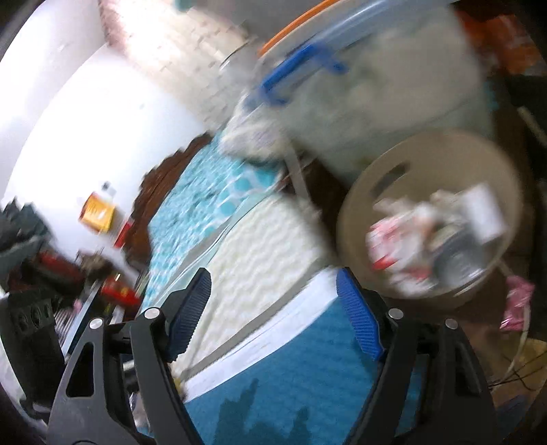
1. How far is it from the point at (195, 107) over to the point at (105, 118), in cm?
roughly 116.2 cm
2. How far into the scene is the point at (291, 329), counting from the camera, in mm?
The camera is 193 mm from the point at (291, 329).
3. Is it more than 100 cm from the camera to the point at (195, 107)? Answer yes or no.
yes
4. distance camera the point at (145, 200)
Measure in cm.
The camera is 202.4 cm from the point at (145, 200).
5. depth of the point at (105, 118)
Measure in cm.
168.2 cm from the camera.
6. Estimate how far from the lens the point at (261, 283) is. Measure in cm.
Somewhere near 28.9 cm.
